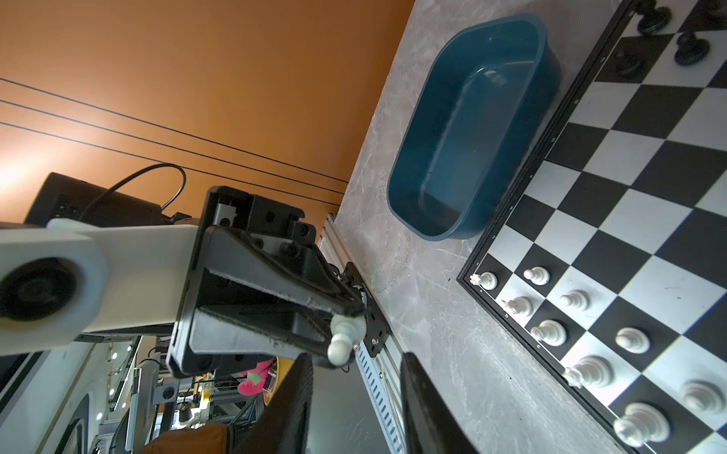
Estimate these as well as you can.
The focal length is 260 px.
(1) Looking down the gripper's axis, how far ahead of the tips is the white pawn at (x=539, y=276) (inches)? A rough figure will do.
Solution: The white pawn at (x=539, y=276): 5 inches.
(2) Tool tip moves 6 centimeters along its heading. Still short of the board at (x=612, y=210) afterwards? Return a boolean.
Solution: True
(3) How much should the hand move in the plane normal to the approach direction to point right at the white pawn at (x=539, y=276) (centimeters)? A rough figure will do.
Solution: The gripper should go 17 centimeters to the right and 6 centimeters down.
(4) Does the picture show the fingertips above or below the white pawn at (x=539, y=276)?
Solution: In the picture, the fingertips are below the white pawn at (x=539, y=276).
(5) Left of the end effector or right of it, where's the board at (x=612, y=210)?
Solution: Right!
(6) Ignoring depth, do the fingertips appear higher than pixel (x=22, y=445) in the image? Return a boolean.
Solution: True.
